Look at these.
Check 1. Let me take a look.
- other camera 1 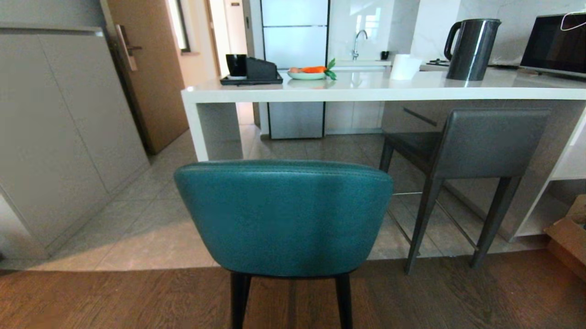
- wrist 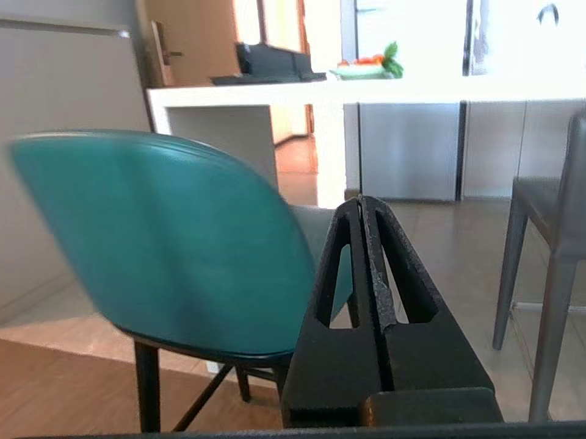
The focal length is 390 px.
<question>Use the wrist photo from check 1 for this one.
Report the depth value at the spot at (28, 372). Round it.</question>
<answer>about 4ft</answer>
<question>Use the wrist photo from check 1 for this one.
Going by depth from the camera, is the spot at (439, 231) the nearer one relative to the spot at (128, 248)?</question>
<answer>no</answer>
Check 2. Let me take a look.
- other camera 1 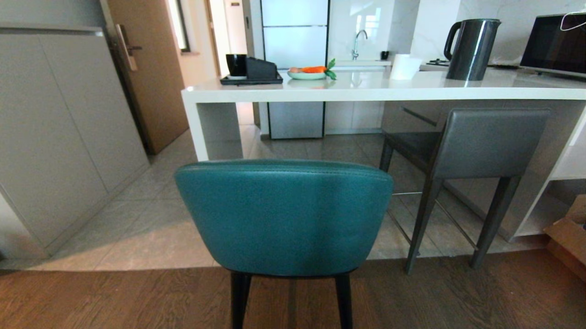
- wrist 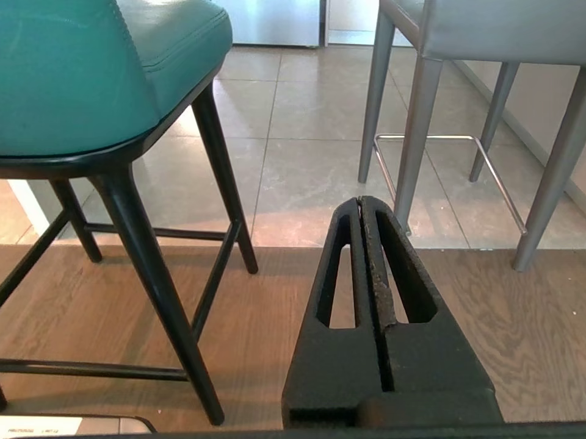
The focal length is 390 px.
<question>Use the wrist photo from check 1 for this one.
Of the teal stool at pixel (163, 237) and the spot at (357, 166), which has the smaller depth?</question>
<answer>the teal stool at pixel (163, 237)</answer>
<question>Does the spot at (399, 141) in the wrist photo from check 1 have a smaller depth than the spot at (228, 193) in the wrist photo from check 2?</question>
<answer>no</answer>
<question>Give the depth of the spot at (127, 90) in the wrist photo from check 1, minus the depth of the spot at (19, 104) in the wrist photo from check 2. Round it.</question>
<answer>6ft</answer>
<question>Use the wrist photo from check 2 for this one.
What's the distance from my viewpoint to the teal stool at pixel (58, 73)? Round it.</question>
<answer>about 1ft</answer>
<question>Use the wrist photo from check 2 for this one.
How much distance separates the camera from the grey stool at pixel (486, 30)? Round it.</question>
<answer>about 2ft</answer>
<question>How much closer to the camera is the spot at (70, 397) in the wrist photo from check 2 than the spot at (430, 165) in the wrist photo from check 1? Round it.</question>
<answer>5ft</answer>
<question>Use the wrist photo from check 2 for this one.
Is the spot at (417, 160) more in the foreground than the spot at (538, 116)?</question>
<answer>yes</answer>
